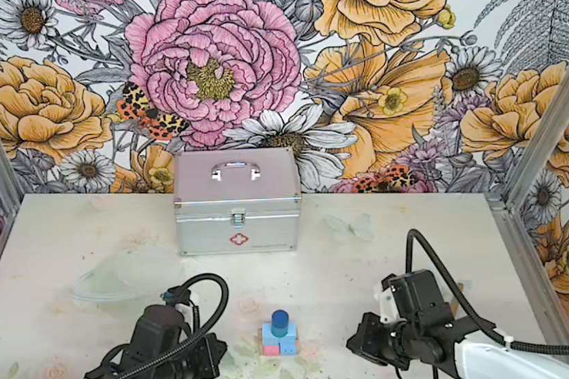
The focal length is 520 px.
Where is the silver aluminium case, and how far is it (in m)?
(225, 205), 1.032 m
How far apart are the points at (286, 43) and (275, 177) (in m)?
0.256
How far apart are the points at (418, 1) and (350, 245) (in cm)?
48.8
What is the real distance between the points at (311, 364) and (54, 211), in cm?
67.7
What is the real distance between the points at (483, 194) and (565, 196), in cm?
19.9
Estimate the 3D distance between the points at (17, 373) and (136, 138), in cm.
53.3
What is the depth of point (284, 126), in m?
1.124
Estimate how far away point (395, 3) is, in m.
0.930
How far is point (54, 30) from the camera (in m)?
0.953
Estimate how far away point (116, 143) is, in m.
1.149
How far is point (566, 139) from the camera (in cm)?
109.0
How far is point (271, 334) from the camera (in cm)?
93.6
